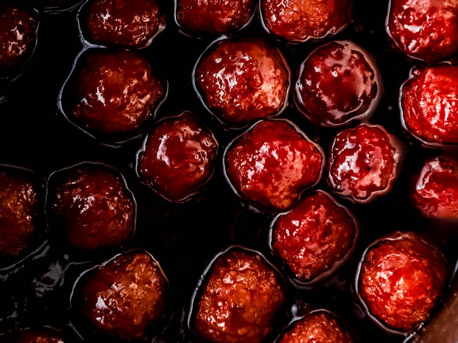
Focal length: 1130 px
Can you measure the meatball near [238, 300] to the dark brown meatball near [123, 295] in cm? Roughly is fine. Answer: about 3 cm
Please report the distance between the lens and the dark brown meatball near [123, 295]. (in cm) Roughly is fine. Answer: about 33 cm
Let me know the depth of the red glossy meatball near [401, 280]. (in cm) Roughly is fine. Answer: about 32 cm
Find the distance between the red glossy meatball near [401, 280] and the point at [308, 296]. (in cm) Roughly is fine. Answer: about 3 cm
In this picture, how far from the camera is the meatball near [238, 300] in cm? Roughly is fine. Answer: about 33 cm
